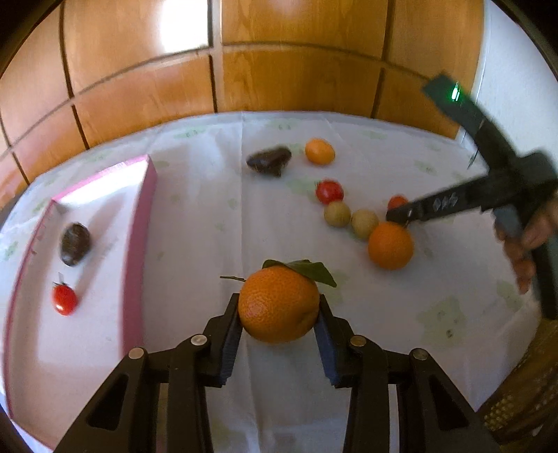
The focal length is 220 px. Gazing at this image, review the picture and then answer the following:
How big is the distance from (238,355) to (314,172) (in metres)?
0.22

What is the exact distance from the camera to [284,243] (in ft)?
0.58

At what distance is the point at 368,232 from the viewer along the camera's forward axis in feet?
0.57

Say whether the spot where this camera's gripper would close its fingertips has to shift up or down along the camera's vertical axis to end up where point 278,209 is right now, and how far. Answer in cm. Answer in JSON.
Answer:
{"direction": "up", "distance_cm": 6.7}

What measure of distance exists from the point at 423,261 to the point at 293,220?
134mm

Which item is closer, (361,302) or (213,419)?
(213,419)

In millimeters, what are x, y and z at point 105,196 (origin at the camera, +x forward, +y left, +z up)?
(206, 222, 60)

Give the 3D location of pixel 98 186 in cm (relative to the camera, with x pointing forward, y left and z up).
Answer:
(20.0, 23.5, 7.3)

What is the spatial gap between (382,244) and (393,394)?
11.2cm

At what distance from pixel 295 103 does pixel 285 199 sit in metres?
0.34

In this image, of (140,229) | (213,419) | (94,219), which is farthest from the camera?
(94,219)

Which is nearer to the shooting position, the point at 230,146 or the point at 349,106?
the point at 230,146

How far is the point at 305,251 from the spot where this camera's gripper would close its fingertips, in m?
0.06

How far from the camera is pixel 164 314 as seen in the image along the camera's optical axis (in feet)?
0.42

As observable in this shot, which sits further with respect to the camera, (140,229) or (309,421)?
(140,229)

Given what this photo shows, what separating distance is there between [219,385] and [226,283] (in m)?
0.09

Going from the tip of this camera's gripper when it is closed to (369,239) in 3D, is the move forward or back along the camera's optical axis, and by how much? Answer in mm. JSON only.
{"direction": "forward", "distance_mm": 32}

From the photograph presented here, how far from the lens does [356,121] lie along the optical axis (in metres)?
0.39

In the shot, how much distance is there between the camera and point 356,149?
0.986ft

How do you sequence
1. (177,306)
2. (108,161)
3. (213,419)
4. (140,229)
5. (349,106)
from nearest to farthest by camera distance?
(213,419) → (177,306) → (140,229) → (108,161) → (349,106)

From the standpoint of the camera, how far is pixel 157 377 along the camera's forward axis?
58 millimetres

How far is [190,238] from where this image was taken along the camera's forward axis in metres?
0.17

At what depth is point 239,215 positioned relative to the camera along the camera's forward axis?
0.634 ft

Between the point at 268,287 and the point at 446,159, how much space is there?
1.675ft

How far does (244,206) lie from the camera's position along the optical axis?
20.1cm

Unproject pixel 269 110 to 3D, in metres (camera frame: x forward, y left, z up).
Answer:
(0.417, 0.018, 0.299)

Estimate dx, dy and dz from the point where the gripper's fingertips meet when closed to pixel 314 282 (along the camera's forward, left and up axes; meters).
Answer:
(-0.031, -0.018, 0.016)
